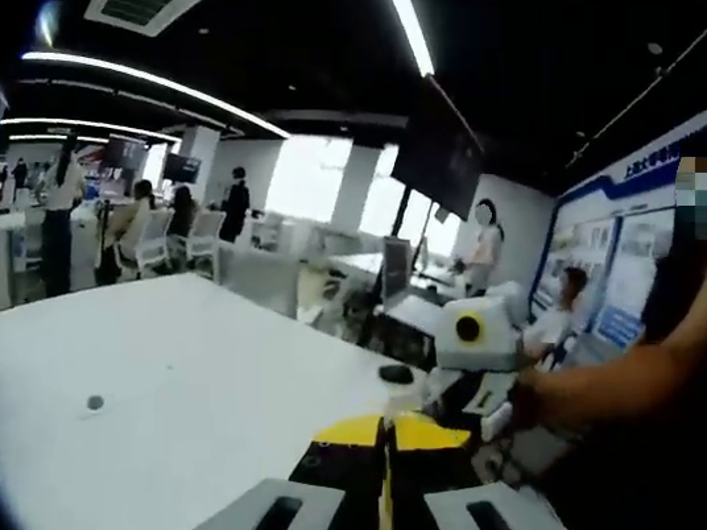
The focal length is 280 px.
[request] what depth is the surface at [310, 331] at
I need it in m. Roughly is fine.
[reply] around 0.87 m
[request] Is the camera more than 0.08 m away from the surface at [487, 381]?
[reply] yep
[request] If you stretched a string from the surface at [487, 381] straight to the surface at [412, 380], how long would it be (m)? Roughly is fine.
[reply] around 0.54 m
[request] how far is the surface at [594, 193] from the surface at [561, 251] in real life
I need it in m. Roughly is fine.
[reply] around 0.96 m
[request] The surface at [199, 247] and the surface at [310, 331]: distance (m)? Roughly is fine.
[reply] around 2.45 m
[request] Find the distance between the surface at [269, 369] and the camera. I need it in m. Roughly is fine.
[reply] around 0.60 m
